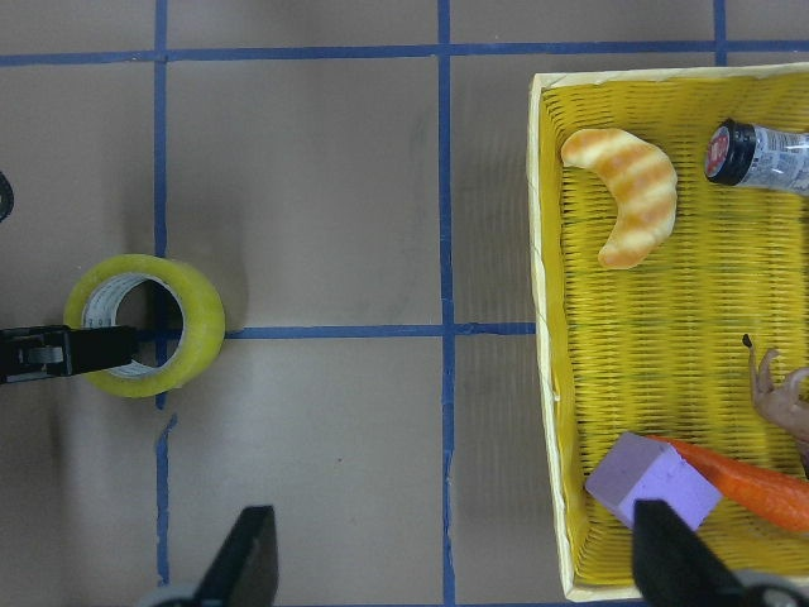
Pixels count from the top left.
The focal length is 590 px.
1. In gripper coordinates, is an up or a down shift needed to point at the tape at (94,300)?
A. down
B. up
B
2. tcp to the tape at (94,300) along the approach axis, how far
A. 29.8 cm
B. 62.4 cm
A
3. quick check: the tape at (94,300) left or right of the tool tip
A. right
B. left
B
